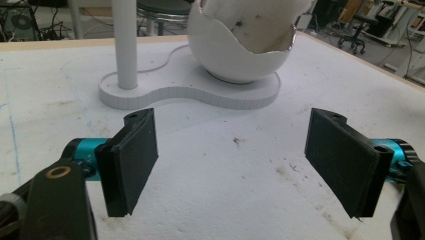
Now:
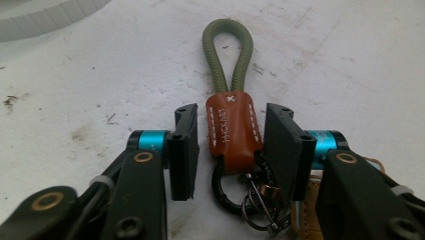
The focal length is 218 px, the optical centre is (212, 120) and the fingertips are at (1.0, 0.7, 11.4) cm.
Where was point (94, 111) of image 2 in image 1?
[283, 161]
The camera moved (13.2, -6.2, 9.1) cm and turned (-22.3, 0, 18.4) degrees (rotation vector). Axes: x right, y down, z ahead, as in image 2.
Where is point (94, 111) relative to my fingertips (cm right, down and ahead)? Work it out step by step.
In image 1: (283, 161)
Lens distortion: small
Corrected for the turn = (283, 161) rotated by (22.3, 0, -18.4) degrees = (280, 51)
Disparity in x = 280 − 94 = 186 px
Pixels from centre = 280 − 212 = 68 px
Depth = (focal length × move right − pixels from centre × move ahead) / disparity = (218 × 13.2 − 68 × 9.1) / 186 = (2877.6 − 618.8) / 186 = 2258.8 / 186 = 12.1 cm
Right of the camera = (x − centre x) × depth / focal length = (94 − 212) × 12.1 / 218 = -6.5 cm
Down from the camera = (y − centre y) × depth / focal length = (111 − 120) × 12.1 / 218 = -0.5 cm
From the fingertips = (right, down, depth) − fingertips = (-6.5, -0.5, 12.1) − (1.0, 0.7, 11.4) = (-7.5, -1.2, 0.7) cm
Between the fingers? no
